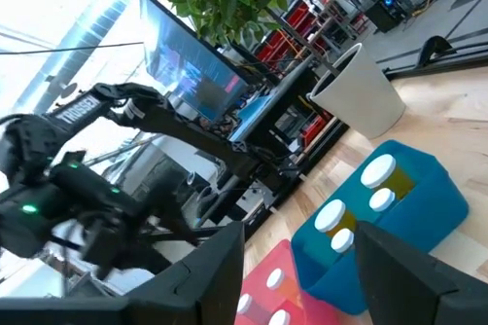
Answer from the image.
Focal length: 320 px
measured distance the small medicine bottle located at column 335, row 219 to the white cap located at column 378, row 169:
76 mm
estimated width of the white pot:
138 mm
